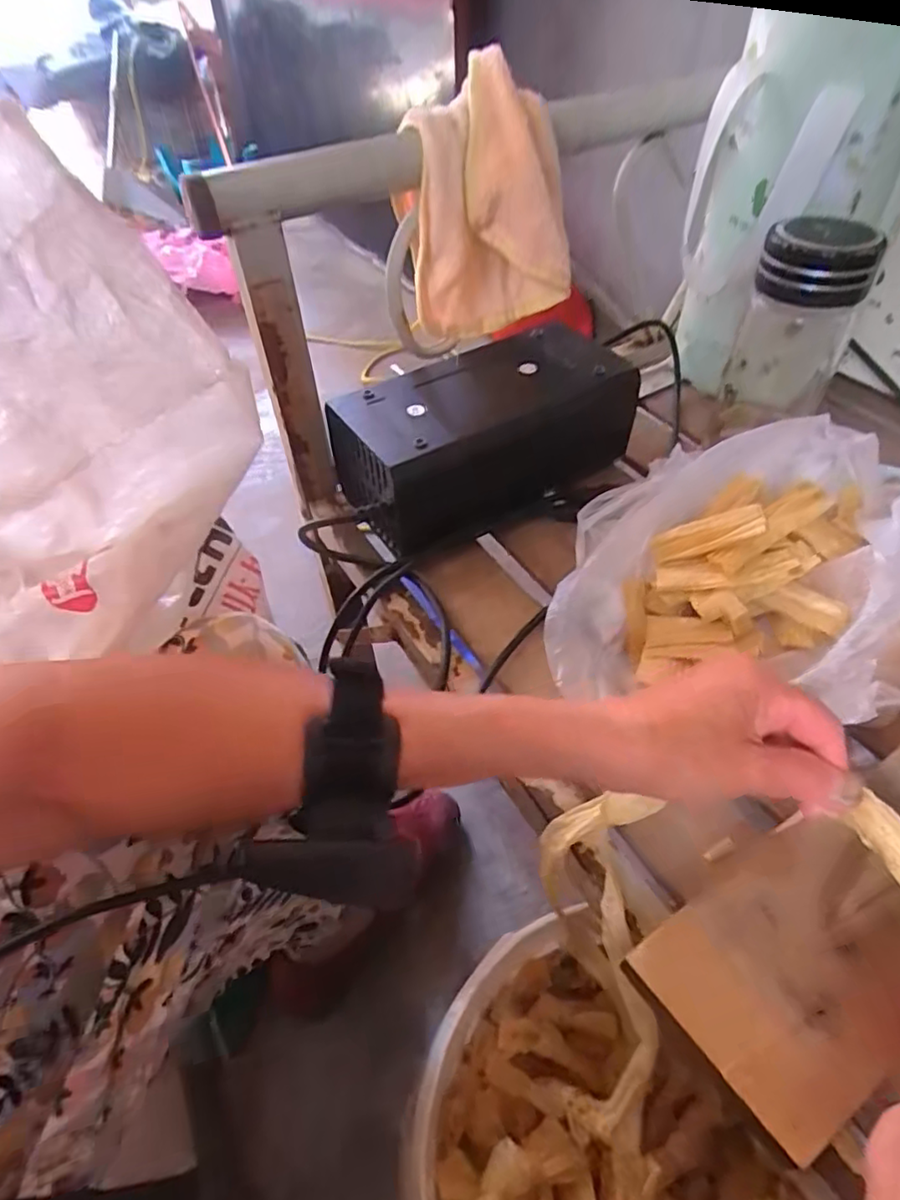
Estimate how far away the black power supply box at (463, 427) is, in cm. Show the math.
Opposite edges: (339, 486), (639, 379)
Physical size ≈ 24.3 cm
Size in the image = √((639 - 339)² + (486 - 379)²) = 319 px
Focal length ≈ 630 px
Depth = focal length · physical size / size in the image = 630 · 24.3 / 319 = 48.0 cm
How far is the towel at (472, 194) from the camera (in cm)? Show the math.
Opposite edges: (471, 51), (527, 317)
Physical size ≈ 18.4 cm
Size in the image = √((527 - 471)² + (317 - 51)²) = 272 px
Depth = focal length · physical size / size in the image = 630 · 18.4 / 272 = 42.6 cm
